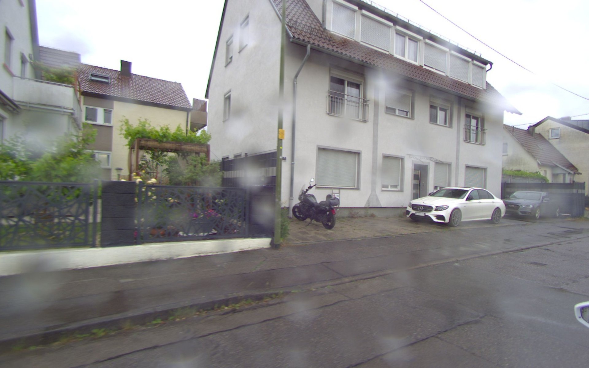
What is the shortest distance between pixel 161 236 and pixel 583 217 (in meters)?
20.9

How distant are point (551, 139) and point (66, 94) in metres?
41.2

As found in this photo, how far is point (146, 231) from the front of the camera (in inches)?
266

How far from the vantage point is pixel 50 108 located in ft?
35.7

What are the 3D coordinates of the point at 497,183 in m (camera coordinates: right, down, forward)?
(12.56, -0.15, 18.89)

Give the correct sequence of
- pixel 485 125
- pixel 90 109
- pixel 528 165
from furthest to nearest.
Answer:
pixel 528 165, pixel 90 109, pixel 485 125

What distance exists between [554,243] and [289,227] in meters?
7.69

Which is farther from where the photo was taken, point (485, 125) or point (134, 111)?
point (134, 111)

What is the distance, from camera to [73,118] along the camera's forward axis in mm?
12852

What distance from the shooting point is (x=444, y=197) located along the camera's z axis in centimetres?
1140

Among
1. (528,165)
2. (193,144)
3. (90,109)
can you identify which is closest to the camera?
(193,144)

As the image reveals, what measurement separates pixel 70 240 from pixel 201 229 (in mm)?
2206

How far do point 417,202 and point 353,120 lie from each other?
13.4ft

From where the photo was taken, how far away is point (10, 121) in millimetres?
10398

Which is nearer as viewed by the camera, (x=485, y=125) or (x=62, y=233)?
(x=62, y=233)

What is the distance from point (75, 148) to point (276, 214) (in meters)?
4.58

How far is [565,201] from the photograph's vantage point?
17.8 meters

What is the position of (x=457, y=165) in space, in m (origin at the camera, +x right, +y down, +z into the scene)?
(8.81, -1.08, 16.58)

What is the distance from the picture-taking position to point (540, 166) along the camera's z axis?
27.4 m

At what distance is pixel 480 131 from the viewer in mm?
17822

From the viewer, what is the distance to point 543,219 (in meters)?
14.2

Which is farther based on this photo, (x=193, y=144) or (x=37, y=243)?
(x=193, y=144)

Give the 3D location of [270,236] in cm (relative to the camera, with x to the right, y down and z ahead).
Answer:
(-57, 105, 664)
